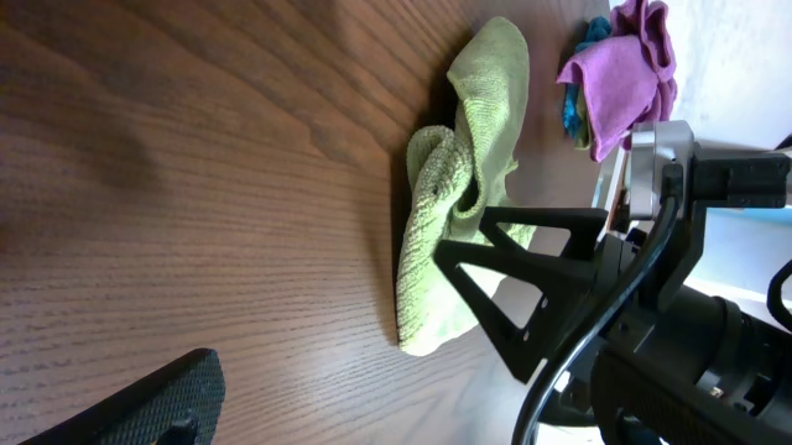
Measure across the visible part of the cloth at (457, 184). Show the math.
Real size: about 22.4 cm
Endpoints: (431, 351), (482, 29)
Apparent size = sqrt((482 - 431)^2 + (351 - 29)^2) = 326 px
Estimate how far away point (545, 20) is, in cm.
39.0
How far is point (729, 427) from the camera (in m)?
0.058
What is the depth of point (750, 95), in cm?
87.8
